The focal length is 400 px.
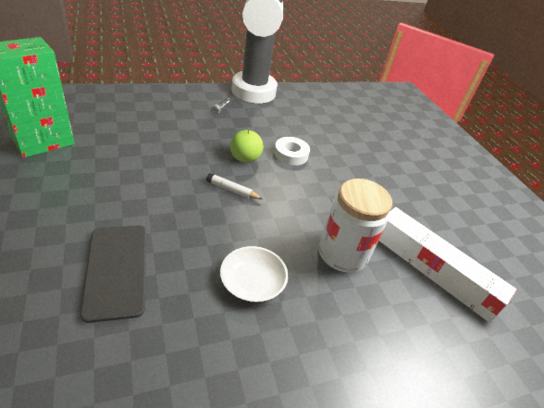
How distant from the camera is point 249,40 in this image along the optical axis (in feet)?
2.794

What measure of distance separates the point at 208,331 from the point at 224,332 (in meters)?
0.019

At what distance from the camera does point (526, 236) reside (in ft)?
2.343

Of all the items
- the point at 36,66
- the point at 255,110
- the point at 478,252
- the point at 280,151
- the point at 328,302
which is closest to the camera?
the point at 328,302

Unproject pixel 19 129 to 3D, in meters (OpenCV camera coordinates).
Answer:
(-0.401, -0.118, 0.647)

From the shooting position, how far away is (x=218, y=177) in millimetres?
689

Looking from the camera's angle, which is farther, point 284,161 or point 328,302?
point 284,161

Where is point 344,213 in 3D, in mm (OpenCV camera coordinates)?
(96, 12, 531)

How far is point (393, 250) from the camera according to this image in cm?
63.8

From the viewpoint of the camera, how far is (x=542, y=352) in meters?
0.541

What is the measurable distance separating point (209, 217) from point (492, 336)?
1.441 feet

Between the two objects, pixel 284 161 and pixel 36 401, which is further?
pixel 284 161

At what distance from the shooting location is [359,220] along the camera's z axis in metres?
0.523

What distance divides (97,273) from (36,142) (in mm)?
296

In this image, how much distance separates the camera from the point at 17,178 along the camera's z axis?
2.107ft

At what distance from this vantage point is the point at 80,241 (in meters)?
0.569

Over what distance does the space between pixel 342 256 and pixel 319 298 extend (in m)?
0.066
